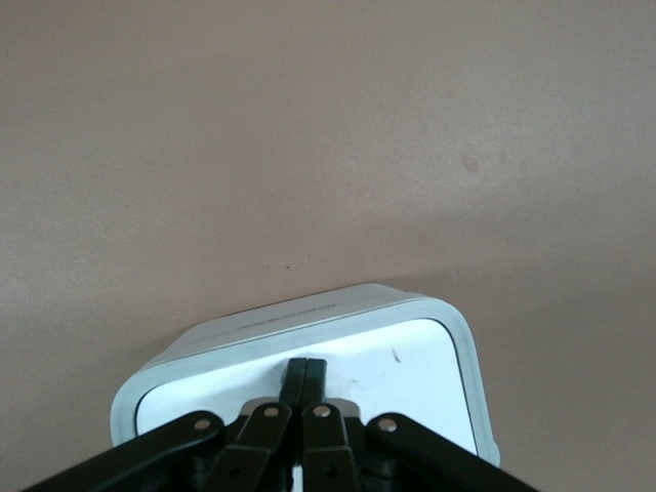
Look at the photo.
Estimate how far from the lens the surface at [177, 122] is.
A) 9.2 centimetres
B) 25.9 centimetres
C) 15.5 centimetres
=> B)
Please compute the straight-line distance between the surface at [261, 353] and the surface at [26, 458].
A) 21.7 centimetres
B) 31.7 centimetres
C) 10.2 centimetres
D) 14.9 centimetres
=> A)
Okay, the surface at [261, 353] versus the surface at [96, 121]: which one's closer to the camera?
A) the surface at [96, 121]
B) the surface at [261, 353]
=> B)
